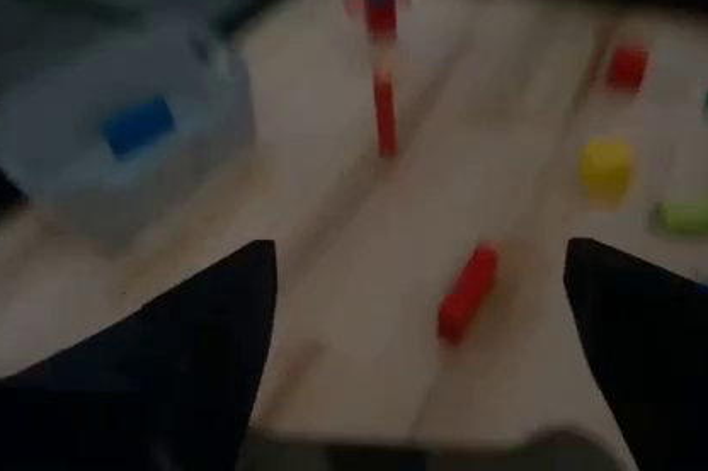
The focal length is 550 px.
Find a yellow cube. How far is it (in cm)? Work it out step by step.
Position in the image: (606, 153)
Edge pixels: (605, 138), (605, 199)
Apparent size = 199 - 138 = 61 px
True size ≈ 4.8 cm
Distance = focal length × true size / apparent size = 550 × 4.8 / 61 = 43.3 cm
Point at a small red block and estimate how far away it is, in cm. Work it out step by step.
Position in the image: (460, 306)
Edge pixels: (442, 337), (493, 248)
Apparent size = √((493 - 442)² + (337 - 248)²) = 103 px
True size ≈ 6.7 cm
Distance = focal length × true size / apparent size = 550 × 6.7 / 103 = 35.8 cm
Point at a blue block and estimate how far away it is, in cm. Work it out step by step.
Position in the image: (142, 123)
Edge pixels: (107, 142), (169, 109)
Apparent size = √((169 - 107)² + (142 - 109)²) = 70 px
True size ≈ 6.2 cm
Distance = focal length × true size / apparent size = 550 × 6.2 / 70 = 48.7 cm
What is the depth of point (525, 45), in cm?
59.3
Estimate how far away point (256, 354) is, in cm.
9.2
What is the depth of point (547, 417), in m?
0.312
